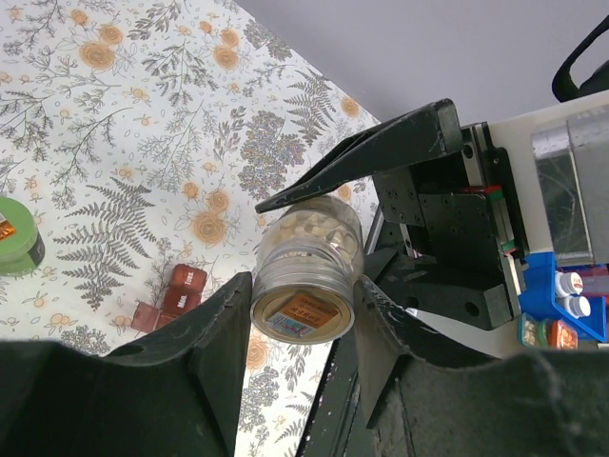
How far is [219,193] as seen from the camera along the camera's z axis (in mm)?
513

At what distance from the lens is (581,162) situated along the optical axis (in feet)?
0.325

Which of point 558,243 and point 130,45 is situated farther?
point 130,45

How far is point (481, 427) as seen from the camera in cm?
4.8

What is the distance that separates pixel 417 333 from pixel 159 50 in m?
0.571

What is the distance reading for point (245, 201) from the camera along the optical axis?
1.741 ft

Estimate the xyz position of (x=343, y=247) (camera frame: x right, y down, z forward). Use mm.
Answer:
(16, 6, 154)

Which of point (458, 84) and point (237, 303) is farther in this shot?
point (458, 84)

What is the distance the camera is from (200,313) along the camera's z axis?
0.097m

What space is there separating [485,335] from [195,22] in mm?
747

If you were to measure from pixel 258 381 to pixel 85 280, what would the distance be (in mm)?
238

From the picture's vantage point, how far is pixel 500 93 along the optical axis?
65.1 centimetres

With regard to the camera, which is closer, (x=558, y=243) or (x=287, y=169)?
(x=558, y=243)

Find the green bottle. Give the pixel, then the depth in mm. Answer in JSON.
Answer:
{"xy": [14, 238], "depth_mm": 297}

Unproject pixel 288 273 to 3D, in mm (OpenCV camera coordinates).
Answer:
(-6, 15, 133)

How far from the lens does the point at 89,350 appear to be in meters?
0.391

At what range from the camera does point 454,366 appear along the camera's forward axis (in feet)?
0.202

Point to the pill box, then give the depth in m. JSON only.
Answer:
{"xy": [171, 295], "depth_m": 0.423}

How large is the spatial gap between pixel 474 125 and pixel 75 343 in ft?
1.383
